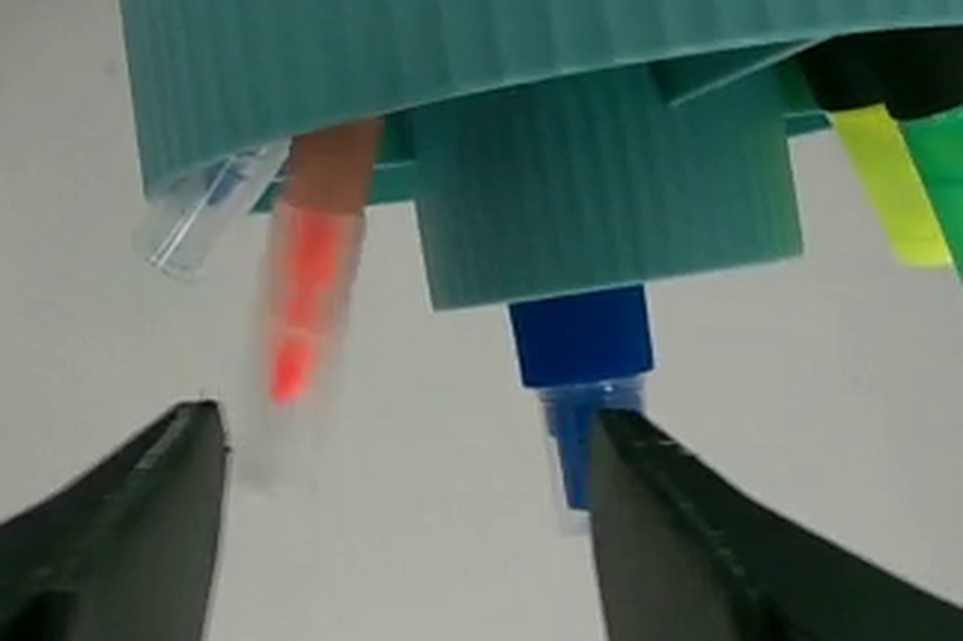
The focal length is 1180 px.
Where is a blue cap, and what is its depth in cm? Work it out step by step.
Location: (576, 341)
Opposite edges: (518, 350), (648, 329)
Apparent span = √((648 − 518)² + (350 − 329)²) = 132 px
True span ≈ 2.1 cm
Depth = focal length × true span ÷ apparent span = 1180 × 2.1 ÷ 132 = 18.8 cm
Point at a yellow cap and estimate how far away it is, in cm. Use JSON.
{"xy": [869, 132], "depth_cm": 18.4}
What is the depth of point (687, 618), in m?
0.086
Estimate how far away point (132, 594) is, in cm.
9.6
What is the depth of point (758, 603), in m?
0.078
